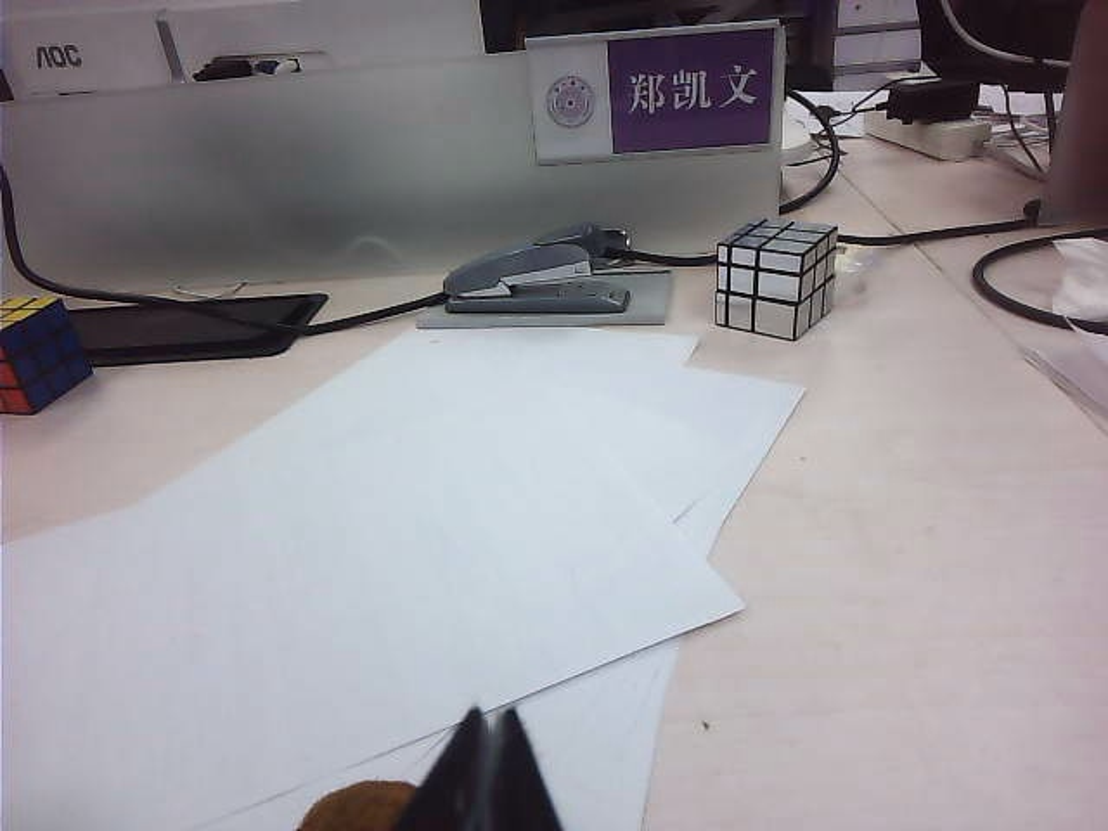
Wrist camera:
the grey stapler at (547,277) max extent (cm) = 10.8
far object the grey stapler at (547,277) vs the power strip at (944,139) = power strip
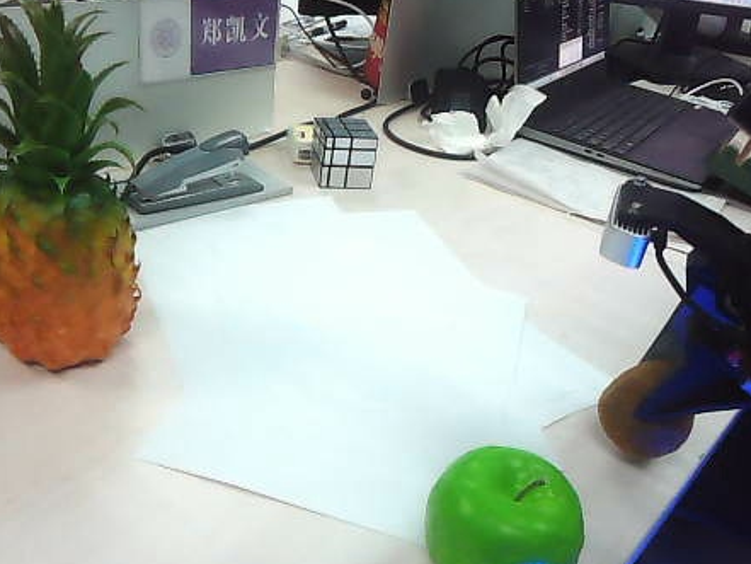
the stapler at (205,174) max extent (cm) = 11.4
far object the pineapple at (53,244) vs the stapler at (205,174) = stapler
